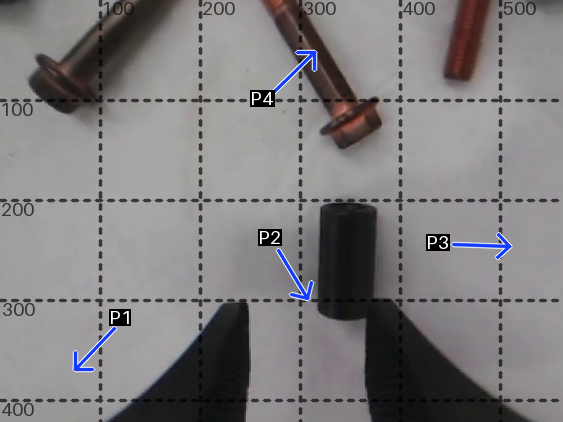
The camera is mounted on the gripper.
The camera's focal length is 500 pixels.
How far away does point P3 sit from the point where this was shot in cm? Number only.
16.4
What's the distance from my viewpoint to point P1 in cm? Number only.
17.7
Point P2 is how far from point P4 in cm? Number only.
8.0
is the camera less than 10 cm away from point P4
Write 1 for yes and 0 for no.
0
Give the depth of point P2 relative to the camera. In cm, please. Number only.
17.0
